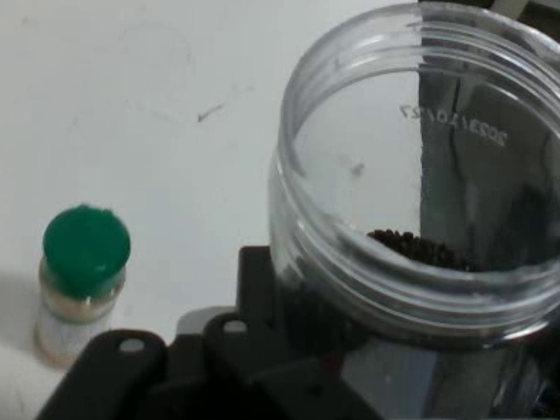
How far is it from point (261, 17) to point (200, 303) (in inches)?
8.93

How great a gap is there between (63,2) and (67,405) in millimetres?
477

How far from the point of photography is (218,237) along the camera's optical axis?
0.493m

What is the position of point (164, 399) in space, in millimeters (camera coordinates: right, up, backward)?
(-18, -30, -135)

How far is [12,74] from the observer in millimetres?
516

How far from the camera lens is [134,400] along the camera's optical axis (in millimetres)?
130

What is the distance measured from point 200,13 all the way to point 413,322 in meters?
0.467

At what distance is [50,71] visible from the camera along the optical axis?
524 mm

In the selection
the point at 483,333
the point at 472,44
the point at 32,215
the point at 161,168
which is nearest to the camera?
the point at 483,333

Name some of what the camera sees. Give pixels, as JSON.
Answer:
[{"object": "tall clear plastic jar", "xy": [455, 219]}]

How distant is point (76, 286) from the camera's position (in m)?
0.356

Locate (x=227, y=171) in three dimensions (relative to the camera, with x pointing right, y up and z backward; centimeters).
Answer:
(-3.2, 2.3, -51.9)

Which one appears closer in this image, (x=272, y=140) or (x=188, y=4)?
(x=272, y=140)

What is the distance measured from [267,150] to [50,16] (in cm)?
16.4

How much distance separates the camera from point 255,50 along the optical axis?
578mm

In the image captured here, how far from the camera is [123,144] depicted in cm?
51.0

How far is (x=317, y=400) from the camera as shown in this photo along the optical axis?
11.4 centimetres

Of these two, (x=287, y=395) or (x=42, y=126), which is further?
(x=42, y=126)
